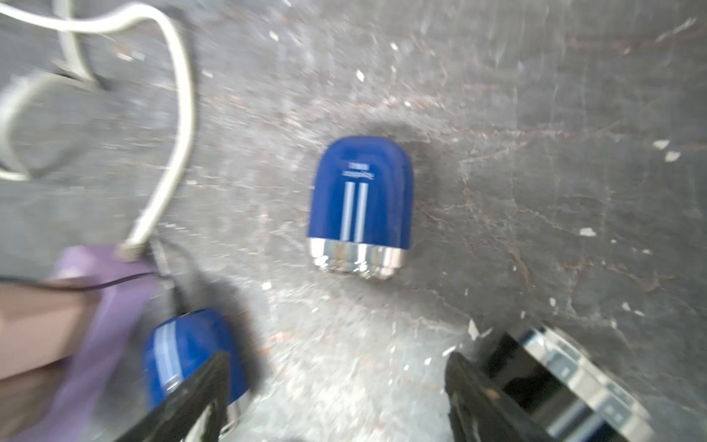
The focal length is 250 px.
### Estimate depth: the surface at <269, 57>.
I'd estimate 18.0 cm.

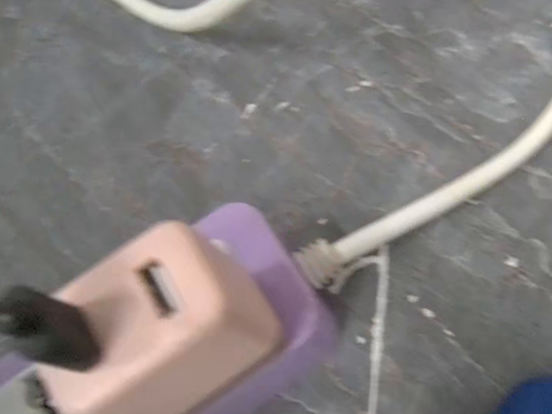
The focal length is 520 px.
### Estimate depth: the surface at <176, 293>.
I'd estimate 12.2 cm.

